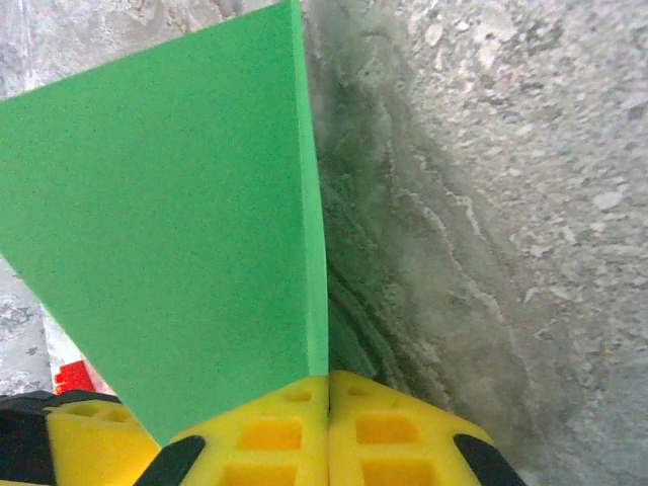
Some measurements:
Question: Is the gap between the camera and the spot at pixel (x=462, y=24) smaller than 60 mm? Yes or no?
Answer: no

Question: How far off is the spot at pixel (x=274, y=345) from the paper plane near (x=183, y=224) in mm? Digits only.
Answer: 40

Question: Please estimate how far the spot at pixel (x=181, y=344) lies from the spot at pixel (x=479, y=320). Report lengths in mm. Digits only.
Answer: 73

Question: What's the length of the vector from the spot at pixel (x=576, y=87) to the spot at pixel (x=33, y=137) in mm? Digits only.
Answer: 101

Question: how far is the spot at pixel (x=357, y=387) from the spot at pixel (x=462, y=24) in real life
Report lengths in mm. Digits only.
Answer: 75

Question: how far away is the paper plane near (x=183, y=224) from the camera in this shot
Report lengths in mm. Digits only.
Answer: 93

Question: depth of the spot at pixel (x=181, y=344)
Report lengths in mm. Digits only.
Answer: 102

